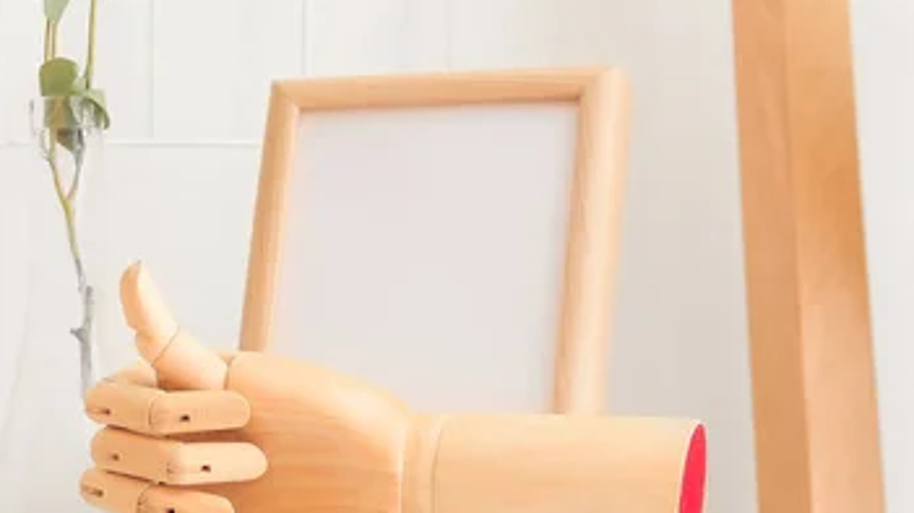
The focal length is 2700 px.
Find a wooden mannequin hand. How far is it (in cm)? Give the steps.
Position in the image: (363, 464)
Endpoints: (97, 438), (701, 501)
Apparent size = √((701 − 97)² + (501 − 438)²) = 607 px
Physical size ≈ 23.6 cm
Distance = focal length × physical size / apparent size = 2700 × 23.6 / 607 = 105.0 cm
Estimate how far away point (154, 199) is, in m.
1.320
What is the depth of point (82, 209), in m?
1.199
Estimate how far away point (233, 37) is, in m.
1.323
